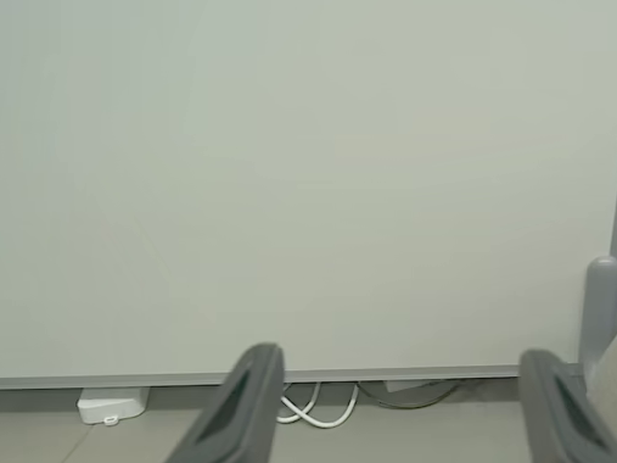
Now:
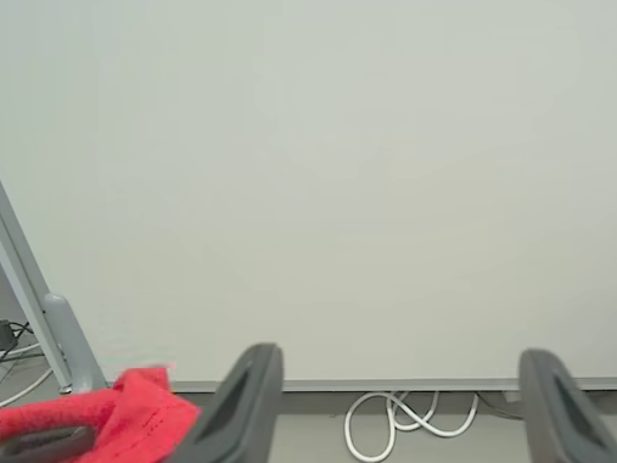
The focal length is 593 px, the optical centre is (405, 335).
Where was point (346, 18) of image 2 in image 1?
[213, 1]
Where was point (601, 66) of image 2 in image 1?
[467, 66]
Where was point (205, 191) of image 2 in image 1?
[64, 174]
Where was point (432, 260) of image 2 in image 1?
[308, 251]
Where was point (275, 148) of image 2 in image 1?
[140, 131]
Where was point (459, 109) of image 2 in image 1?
[330, 100]
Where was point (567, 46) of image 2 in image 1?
[434, 45]
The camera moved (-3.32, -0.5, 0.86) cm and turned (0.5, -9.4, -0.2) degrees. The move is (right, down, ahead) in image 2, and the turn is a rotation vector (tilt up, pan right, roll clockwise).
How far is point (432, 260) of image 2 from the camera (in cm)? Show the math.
Match in image 1: (308, 251)
Lens distortion: small
Corrected for the turn = (308, 251) rotated by (-0.5, 9.4, 0.2) degrees = (406, 257)
Shift in x = 406 - 432 = -26 px
Pixels from centre = 406 - 405 = 1 px
Depth = (focal length * move right - pixels from centre * move ahead) / shift = (593 * (-3.32) - 1 * 0.86) / (-26) = (-1968.76 - 0.86) / (-26) = -1969.62 / (-26) = 75.8 cm
